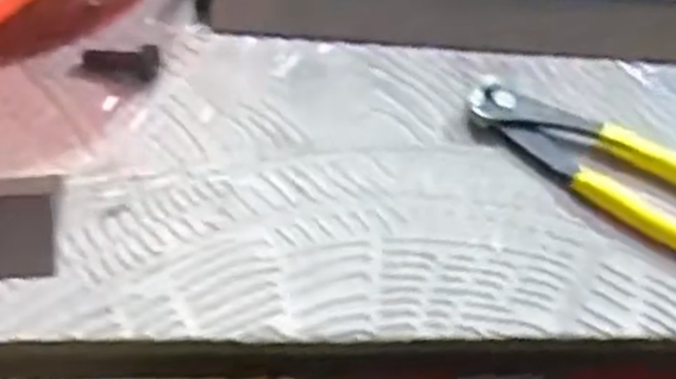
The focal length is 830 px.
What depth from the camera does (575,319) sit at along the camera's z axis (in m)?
0.369

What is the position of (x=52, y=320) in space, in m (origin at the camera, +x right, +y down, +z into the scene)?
(-0.115, 0.053, 0.333)

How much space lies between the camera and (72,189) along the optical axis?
370 mm

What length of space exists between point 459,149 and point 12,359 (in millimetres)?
225

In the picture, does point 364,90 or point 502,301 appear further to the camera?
point 364,90

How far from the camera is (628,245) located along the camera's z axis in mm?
390

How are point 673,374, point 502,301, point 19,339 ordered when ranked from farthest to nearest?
point 673,374 → point 502,301 → point 19,339

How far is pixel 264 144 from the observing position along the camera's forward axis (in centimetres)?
40.1

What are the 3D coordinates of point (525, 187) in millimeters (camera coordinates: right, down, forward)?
(88, -1, 401)

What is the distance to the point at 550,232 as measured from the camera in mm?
391

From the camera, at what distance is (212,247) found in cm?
36.1

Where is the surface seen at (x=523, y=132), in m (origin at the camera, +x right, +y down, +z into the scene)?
(0.090, -0.028, 0.417)

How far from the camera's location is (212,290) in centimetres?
34.8

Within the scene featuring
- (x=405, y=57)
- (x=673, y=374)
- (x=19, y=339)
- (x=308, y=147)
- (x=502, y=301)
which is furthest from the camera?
(x=673, y=374)

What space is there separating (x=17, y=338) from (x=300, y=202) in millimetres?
134

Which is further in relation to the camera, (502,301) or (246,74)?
(246,74)

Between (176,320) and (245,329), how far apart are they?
0.093 feet

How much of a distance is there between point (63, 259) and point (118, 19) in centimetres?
15.0

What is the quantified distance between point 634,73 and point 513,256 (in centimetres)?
14.5

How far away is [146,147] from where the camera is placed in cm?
38.9

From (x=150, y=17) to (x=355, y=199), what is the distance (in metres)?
0.156

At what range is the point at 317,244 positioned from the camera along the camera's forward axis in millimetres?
370

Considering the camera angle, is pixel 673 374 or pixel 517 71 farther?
pixel 673 374
